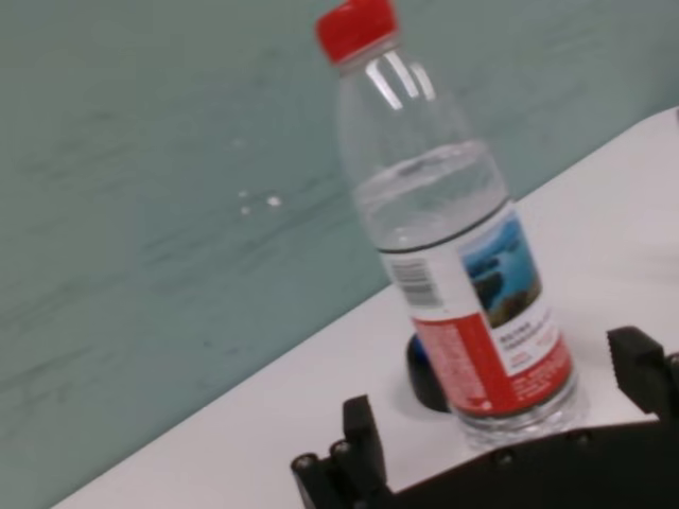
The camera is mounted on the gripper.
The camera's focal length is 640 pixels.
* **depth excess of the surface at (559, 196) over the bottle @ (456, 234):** 15in.
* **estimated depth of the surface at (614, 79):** 28in.
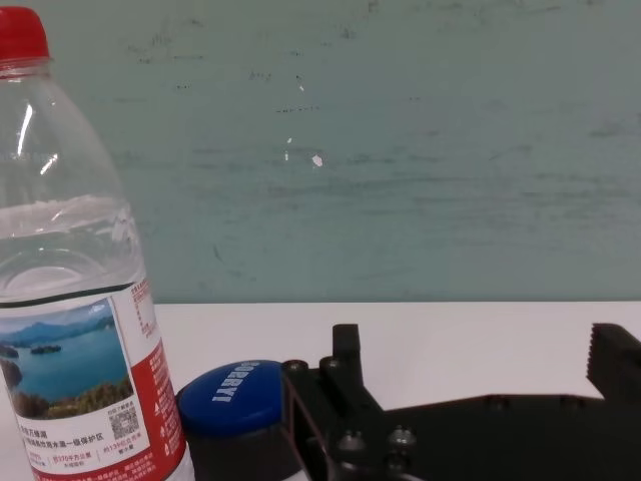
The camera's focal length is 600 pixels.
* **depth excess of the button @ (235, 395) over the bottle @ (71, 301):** 4in.
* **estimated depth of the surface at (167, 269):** 23in.
